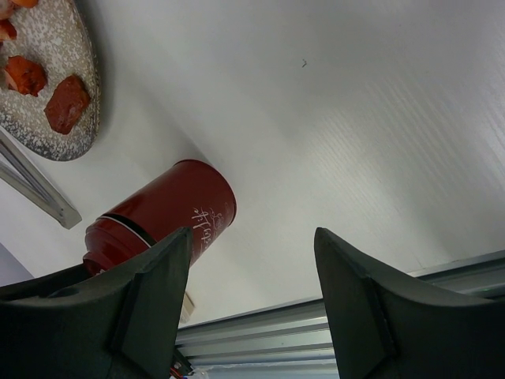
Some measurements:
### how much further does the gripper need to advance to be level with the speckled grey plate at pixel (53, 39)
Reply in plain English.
About 23 cm.

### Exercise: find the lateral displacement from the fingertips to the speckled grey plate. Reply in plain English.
Maybe 20 cm to the left.

